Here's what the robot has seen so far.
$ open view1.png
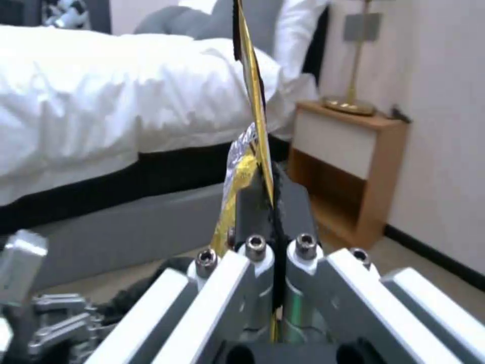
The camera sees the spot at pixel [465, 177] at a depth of 0.98 metres.
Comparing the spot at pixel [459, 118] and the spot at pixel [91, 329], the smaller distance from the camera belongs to the spot at pixel [91, 329].
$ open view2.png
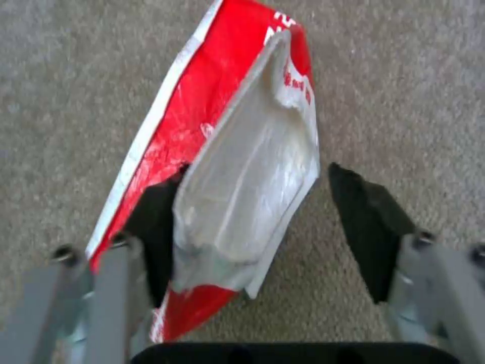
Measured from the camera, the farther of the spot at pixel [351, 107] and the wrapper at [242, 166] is the spot at pixel [351, 107].
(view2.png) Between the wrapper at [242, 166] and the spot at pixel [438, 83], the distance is 0.14 metres.
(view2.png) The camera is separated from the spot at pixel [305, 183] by 0.13 metres.
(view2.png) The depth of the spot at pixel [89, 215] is 0.15 metres.
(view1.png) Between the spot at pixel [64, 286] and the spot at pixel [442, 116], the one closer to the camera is the spot at pixel [64, 286].
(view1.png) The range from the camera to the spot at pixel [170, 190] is 0.92 metres.
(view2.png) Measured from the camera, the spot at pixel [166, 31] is 0.17 metres away.
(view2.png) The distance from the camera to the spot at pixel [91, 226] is 0.15 metres.
